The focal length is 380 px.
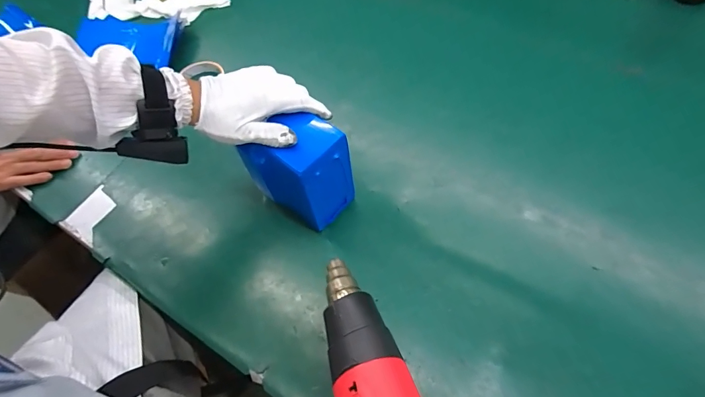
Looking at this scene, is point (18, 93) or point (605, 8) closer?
point (18, 93)

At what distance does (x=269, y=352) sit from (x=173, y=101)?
293mm

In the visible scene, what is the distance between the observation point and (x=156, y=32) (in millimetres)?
778

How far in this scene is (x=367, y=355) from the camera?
315mm

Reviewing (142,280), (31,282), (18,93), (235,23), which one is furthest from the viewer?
(31,282)

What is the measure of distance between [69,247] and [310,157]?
34.68 inches

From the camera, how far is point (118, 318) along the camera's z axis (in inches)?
18.91

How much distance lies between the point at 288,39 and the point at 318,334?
0.56 metres

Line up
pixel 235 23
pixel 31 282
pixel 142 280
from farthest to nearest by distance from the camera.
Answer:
pixel 31 282 → pixel 235 23 → pixel 142 280

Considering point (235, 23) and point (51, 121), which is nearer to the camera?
point (51, 121)

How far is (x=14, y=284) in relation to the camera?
0.93m

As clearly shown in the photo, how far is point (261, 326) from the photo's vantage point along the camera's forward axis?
45.2 cm

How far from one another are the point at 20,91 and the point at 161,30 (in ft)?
1.82

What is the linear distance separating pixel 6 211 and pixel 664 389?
1.09 metres

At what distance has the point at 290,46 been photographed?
0.72m

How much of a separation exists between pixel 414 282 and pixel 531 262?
0.552ft

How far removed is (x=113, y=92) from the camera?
0.35 meters

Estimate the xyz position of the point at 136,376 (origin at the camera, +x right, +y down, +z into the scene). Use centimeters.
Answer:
(-24.3, 20.0, 42.7)

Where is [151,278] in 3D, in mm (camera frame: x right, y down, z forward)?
(-263, 105, 497)

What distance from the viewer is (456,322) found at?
43.8 centimetres

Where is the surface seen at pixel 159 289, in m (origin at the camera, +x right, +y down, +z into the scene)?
(-0.249, 0.118, 0.491)

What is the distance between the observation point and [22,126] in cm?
31.0

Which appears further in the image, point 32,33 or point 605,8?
point 605,8
